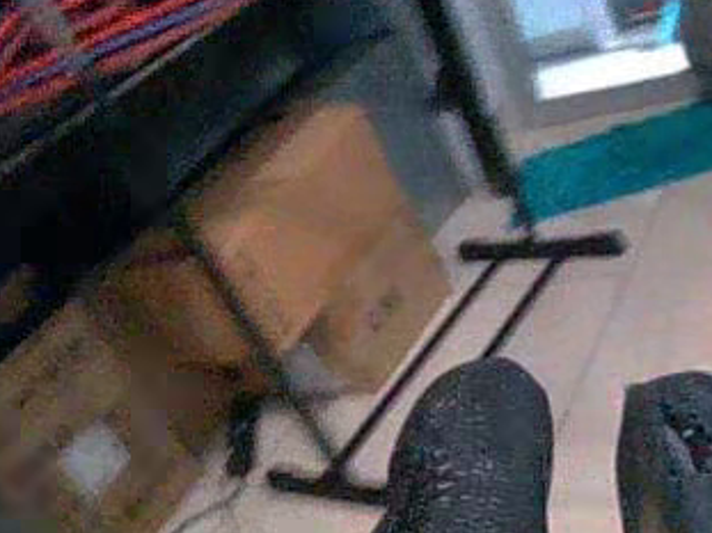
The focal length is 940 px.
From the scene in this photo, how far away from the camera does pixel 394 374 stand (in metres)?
1.555

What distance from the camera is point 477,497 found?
0.069m

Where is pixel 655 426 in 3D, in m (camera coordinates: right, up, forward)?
(0.026, -0.014, 0.078)

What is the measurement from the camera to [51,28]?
106.9 centimetres

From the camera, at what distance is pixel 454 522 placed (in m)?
0.066

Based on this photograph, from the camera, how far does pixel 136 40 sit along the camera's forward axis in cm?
114.1

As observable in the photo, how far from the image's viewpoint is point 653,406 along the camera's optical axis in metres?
0.082

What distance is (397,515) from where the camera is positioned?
2.78 inches

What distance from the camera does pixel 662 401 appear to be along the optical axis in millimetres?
83

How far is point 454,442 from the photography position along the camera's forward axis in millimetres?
75
